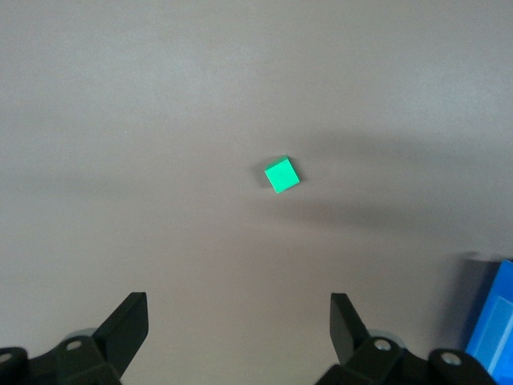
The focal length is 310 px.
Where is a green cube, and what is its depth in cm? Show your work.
Location: (280, 174)
Edges: (275, 162), (288, 187)
Span in pixels = sqrt((288 - 275)^2 + (187 - 162)^2) = 28 px
Real span ≈ 3.8 cm
Distance = focal length * real span / span in pixels = 310 * 3.8 / 28 = 42.1 cm
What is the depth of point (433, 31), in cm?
37.7
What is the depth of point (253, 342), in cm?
50.8
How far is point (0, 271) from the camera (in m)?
0.494
